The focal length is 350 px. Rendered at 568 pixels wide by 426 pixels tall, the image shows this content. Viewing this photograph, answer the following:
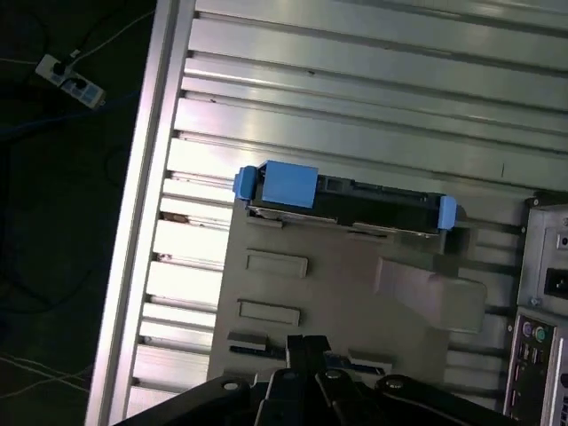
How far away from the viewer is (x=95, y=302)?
3.701ft

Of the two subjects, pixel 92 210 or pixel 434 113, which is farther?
pixel 92 210

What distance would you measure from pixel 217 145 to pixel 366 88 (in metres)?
0.155

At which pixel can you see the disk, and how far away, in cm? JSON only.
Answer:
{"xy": [341, 201], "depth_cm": 18.1}

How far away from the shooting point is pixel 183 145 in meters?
0.337

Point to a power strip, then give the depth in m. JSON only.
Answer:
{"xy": [71, 78], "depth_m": 1.123}

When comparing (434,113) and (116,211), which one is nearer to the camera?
(434,113)

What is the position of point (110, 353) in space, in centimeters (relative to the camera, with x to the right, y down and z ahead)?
(-16.2, 13.0, 33.1)

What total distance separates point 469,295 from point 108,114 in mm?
1219

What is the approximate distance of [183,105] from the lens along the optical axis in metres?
0.339

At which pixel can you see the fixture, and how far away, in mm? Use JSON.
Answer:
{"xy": [337, 293], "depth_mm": 326}

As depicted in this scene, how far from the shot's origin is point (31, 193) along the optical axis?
1123mm

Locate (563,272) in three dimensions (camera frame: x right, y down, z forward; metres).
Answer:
(0.240, 0.048, 0.297)

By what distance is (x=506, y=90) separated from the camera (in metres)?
0.339

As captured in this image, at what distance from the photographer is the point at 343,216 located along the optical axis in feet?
0.594

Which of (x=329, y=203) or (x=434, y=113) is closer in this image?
(x=329, y=203)

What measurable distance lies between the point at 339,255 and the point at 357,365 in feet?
0.316

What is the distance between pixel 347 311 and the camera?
326 mm

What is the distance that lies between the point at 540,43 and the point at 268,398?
0.415 m

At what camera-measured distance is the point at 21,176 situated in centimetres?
112.2
